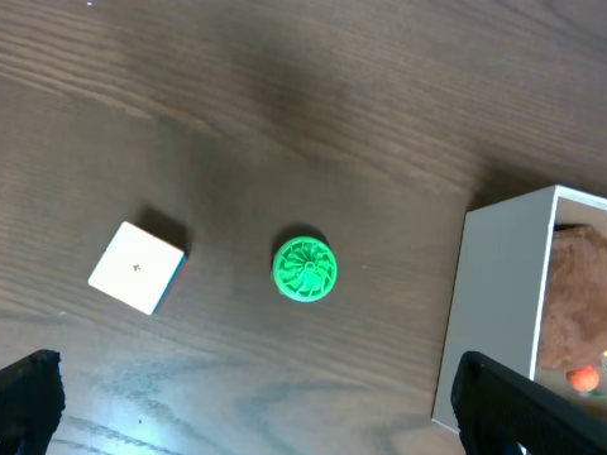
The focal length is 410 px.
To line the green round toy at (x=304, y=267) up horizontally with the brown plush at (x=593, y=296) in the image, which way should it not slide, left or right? Left.
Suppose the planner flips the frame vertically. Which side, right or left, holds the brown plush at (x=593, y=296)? Right.
